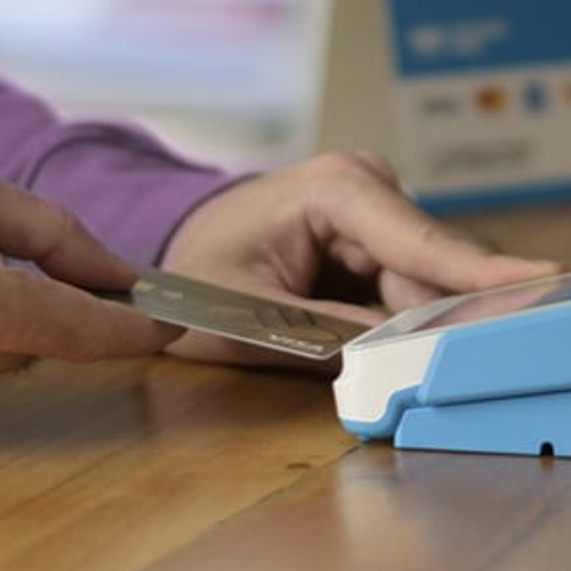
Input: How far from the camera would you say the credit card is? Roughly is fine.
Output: 0.95m.
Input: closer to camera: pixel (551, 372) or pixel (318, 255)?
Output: Pixel (551, 372).
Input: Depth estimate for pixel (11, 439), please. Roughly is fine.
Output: 0.93m.
